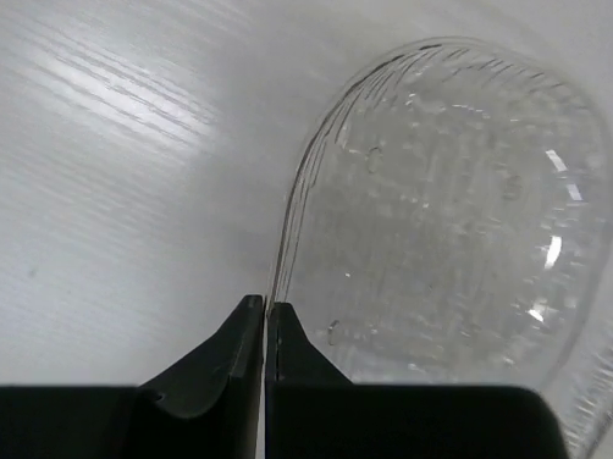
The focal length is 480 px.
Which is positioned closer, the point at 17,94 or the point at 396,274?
the point at 17,94

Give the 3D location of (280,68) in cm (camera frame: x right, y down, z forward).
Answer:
(-0.9, -5.6, 17.1)

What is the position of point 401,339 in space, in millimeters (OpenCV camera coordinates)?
(39, 46, 199)

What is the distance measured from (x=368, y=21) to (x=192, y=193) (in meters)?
0.087

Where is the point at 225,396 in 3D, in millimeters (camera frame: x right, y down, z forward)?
(-13, 26, 73)

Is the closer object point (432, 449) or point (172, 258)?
point (432, 449)

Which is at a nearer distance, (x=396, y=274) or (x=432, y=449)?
(x=432, y=449)

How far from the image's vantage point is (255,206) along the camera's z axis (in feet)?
0.593

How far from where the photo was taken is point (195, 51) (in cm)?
16.6

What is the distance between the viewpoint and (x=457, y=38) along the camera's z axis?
0.176 m

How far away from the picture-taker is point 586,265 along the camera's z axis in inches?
8.03

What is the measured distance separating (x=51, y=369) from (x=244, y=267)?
89 mm

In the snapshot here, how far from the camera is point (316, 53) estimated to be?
0.171 meters

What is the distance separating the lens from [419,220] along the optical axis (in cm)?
18.8

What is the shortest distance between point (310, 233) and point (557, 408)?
0.473 feet

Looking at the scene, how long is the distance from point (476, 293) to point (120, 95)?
15.6 cm

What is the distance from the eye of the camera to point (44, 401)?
0.032 metres

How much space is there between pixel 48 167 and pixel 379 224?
12.3 cm

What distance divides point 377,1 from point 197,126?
0.249 ft

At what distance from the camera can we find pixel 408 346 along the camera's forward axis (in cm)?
20.1

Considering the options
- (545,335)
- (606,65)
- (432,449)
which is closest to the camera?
(432,449)

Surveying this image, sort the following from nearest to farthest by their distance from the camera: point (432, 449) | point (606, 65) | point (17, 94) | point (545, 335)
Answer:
point (432, 449) < point (17, 94) < point (606, 65) < point (545, 335)

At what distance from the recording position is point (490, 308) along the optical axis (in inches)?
7.92
